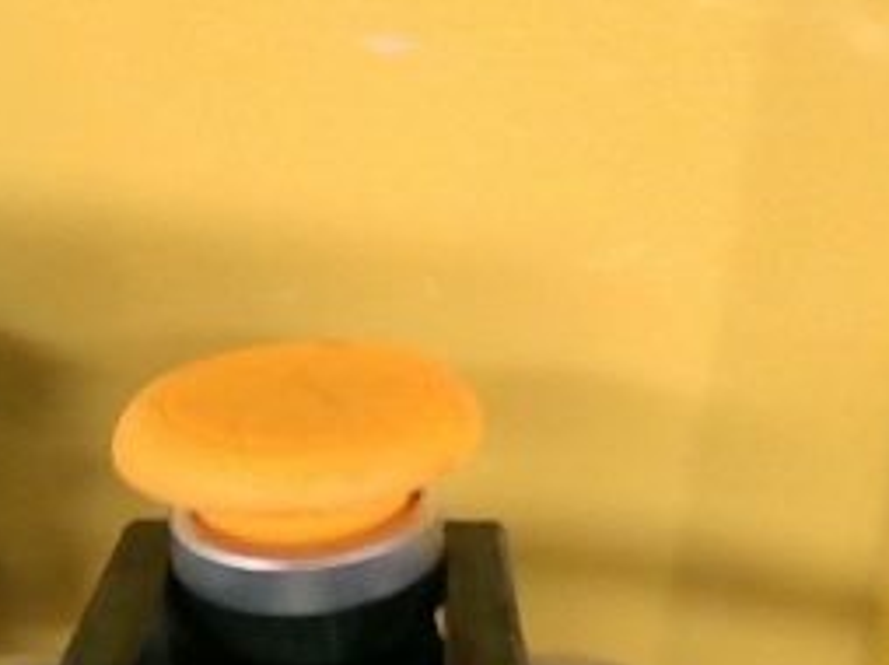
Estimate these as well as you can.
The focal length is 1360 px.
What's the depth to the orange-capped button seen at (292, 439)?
About 135 millimeters from the camera.
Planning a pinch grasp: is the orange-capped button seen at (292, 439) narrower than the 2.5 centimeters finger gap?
No.
